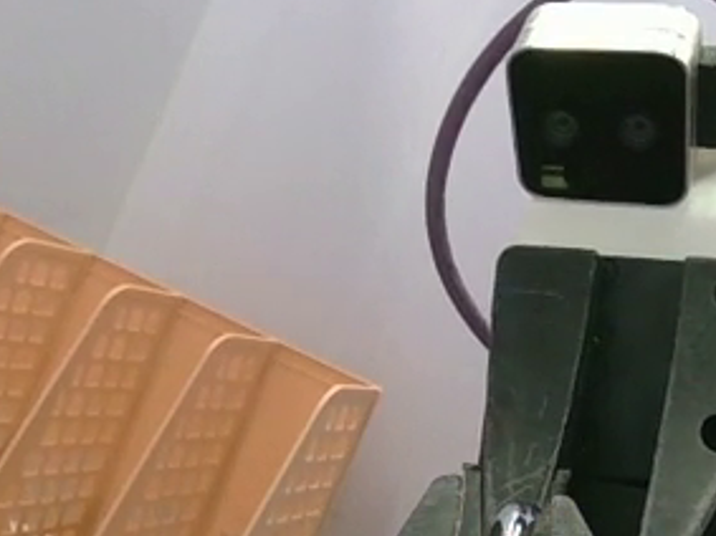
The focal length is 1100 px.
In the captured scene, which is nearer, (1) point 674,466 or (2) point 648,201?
(1) point 674,466

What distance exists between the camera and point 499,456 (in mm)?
212

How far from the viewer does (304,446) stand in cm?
65.9

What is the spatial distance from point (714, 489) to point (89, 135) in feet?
2.571

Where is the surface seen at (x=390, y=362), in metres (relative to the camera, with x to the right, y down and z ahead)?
(0.028, 0.074, 0.854)

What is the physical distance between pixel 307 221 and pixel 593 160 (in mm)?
646

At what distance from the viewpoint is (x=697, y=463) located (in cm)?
19.9

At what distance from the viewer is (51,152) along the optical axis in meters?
0.887

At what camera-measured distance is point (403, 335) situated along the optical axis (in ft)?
2.797

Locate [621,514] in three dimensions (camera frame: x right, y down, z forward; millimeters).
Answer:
(56, 53, 226)

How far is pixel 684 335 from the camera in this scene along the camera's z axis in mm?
219

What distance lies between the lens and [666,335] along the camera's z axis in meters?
0.235

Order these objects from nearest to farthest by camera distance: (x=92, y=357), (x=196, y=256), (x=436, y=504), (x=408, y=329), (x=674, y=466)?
(x=436, y=504) → (x=674, y=466) → (x=92, y=357) → (x=408, y=329) → (x=196, y=256)

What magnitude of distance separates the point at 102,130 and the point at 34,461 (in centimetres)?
31.0

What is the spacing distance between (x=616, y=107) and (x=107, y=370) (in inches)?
22.07

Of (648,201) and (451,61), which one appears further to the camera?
(451,61)

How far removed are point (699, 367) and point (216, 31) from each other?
31.05 inches

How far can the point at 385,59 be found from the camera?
88.7cm

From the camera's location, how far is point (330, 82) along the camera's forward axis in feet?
2.968

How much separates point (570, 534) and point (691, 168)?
6.06 inches

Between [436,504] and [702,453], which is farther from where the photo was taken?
[702,453]

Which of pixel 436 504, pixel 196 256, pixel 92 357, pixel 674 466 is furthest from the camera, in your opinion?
pixel 196 256

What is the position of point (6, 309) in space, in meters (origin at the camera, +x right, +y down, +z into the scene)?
(-0.230, 0.030, 0.773)
